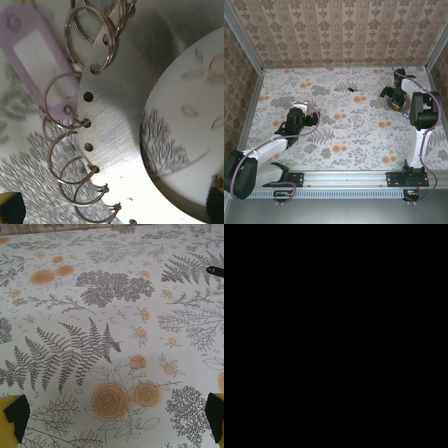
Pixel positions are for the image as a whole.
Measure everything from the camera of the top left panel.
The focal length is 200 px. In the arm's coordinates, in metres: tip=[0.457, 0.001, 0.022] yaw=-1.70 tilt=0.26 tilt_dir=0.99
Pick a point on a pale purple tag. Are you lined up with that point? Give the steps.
Pale purple tag: pixel (35, 57)
Going straight down, the gripper lands at: (119, 190)
Gap right in the image ≈ -0.036 m
Gap up in the image ≈ 0.064 m
Image right, in the arm's axes = (cos(yaw), sin(yaw)) = (cos(-1.70), sin(-1.70)) = (-0.129, -0.992)
Image up, in the arm's axes = (-sin(yaw), cos(yaw)) = (0.992, -0.129)
Move = gap right * image right + gap up * image up = -0.036 * (-0.129, -0.992) + 0.064 * (0.992, -0.129) = (0.068, 0.027) m
Target = tip + move = (0.457, 0.001) + (0.068, 0.027) = (0.525, 0.028) m
Length of the move = sqrt(0.068^2 + 0.027^2) = 0.073 m
Lined up (within 0.02 m)? 0.073 >= 0.02, so no
